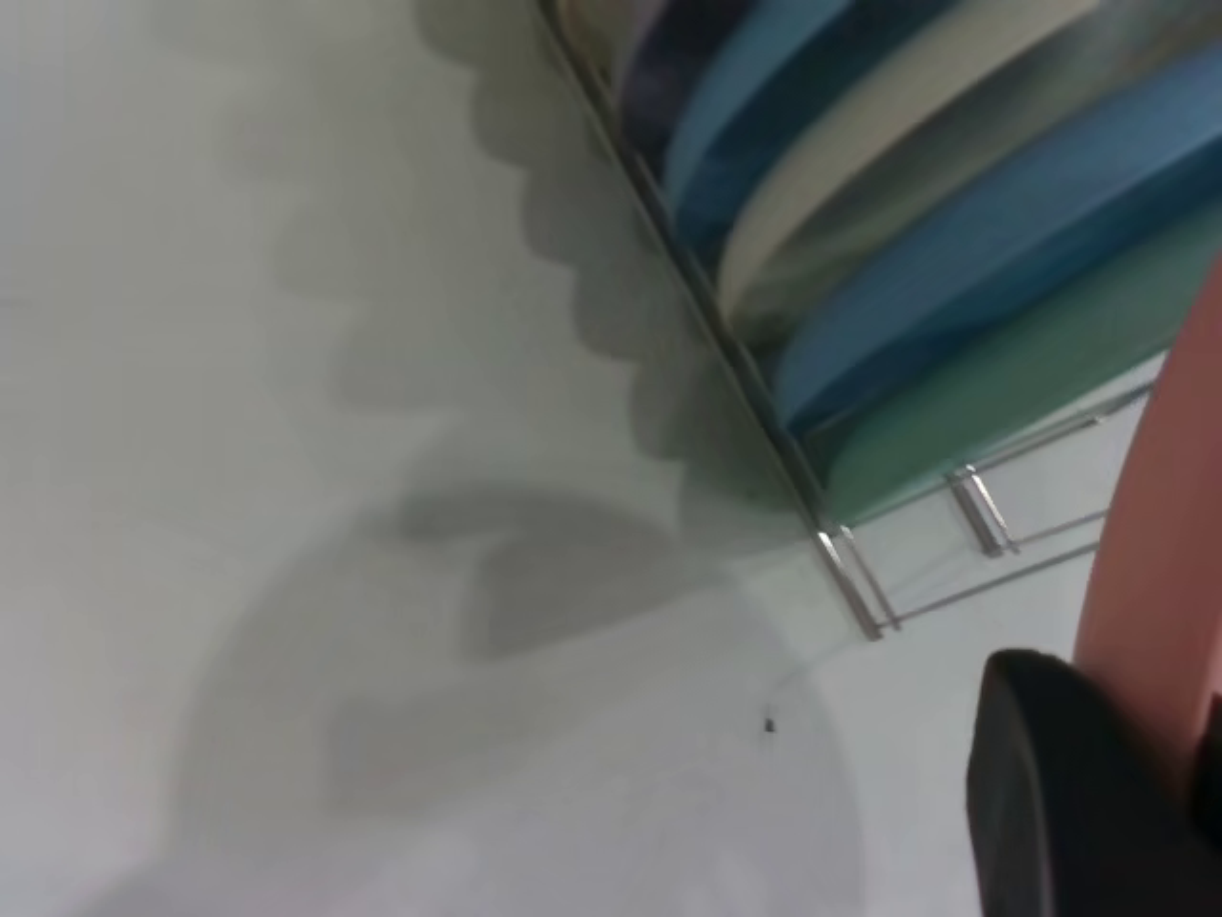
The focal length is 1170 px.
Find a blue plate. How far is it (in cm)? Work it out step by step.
Location: (1117, 172)
Opposite edges: (971, 183), (1040, 298)
Apparent size = √((1040 - 971)² + (298 - 183)²) = 134 px
Actual size ≈ 3.3 cm
Distance from the camera = focal length · actual size / apparent size = 1170 · 3.3 / 134 = 28.8 cm
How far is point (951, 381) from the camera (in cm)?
30.2
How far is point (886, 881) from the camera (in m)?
0.37
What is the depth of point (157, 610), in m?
0.28
